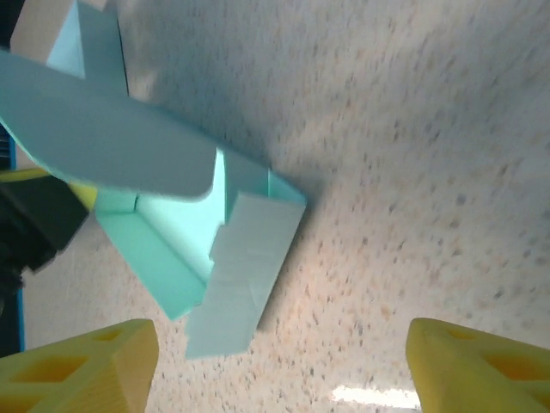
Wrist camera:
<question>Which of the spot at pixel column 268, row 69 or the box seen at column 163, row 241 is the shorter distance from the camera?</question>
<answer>The spot at pixel column 268, row 69</answer>
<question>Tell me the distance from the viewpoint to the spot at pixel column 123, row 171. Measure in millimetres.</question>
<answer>Approximately 124 mm</answer>
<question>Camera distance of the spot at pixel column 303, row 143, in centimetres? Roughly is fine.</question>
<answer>Approximately 19 cm</answer>
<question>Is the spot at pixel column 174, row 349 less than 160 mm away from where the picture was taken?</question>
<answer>No</answer>
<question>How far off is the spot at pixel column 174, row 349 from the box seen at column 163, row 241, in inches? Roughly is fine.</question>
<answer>Approximately 4 in</answer>
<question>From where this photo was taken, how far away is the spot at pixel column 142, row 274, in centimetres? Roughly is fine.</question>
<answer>Approximately 24 cm</answer>
